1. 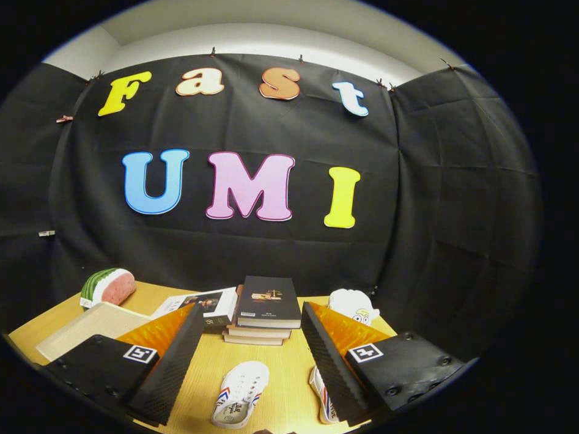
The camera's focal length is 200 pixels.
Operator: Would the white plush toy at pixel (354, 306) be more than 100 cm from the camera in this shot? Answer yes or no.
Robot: No
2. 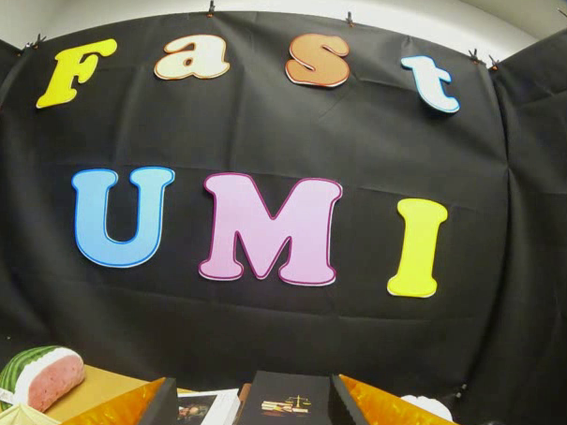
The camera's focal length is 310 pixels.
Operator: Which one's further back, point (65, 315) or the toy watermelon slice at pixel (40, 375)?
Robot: Point (65, 315)
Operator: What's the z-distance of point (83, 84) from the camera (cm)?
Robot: 86.0 cm
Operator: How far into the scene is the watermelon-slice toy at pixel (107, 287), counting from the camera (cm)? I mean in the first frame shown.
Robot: 39.6 cm
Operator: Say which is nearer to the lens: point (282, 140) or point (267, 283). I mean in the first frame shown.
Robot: Point (267, 283)
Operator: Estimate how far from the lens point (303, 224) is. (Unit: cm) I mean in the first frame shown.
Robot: 88.8 cm
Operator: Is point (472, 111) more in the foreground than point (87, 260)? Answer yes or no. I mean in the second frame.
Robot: No
